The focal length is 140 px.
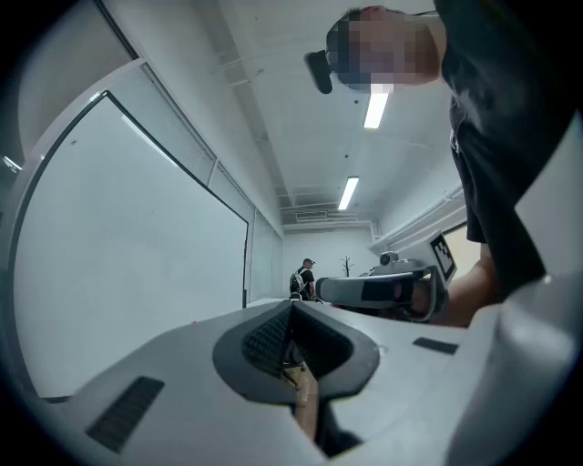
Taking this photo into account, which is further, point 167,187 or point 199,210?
point 199,210

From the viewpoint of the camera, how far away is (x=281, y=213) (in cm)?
434.9

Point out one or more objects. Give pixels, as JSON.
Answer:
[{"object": "person", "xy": [305, 278]}]

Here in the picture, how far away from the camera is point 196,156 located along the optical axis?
98.8 centimetres

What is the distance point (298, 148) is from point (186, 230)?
2536 millimetres

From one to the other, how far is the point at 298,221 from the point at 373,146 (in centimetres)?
289.1

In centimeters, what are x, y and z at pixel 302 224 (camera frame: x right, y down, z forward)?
(34.2, -26.9, 433.4)

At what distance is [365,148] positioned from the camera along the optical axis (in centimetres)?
213.2

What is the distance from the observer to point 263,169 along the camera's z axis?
2830mm

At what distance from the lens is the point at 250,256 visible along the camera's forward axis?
2135mm

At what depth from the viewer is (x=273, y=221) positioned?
11.488 feet

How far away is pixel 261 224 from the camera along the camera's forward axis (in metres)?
2.68

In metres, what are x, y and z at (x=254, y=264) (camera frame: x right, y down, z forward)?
(-0.632, 0.535, 2.240)

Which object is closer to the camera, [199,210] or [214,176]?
[199,210]

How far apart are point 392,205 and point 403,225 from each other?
118.5 cm

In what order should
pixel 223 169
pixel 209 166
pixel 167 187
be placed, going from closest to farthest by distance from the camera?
pixel 167 187 < pixel 209 166 < pixel 223 169

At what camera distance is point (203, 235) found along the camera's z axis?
0.68m

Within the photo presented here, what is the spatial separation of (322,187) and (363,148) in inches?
60.45
